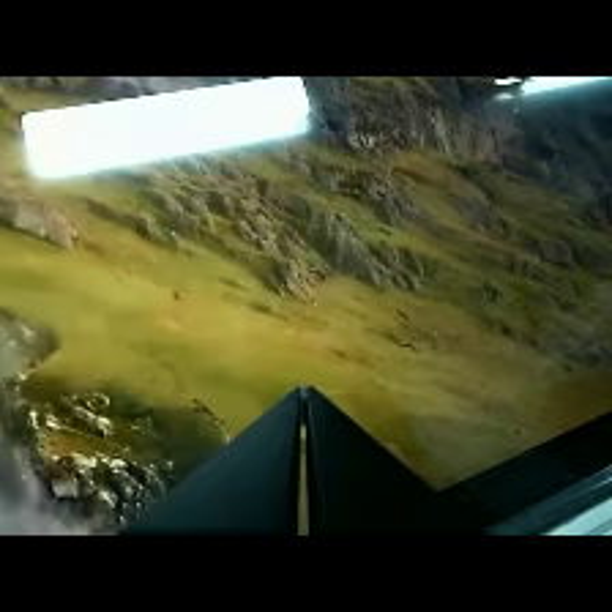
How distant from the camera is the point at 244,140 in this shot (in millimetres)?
422

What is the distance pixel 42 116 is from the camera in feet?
1.27

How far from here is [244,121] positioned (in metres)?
0.43

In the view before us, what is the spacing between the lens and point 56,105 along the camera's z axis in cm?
39.0

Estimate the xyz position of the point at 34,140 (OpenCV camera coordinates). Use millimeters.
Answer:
(-146, -102, 381)

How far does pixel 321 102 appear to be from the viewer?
1.476 feet

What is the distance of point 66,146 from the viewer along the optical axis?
0.39 metres

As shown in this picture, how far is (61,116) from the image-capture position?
0.39m

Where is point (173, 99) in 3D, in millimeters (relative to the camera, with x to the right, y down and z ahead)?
(-71, -138, 415)

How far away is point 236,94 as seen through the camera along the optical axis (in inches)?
16.95

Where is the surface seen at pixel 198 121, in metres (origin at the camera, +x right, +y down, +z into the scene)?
(-0.055, -0.124, 0.417)

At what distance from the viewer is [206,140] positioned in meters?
0.41
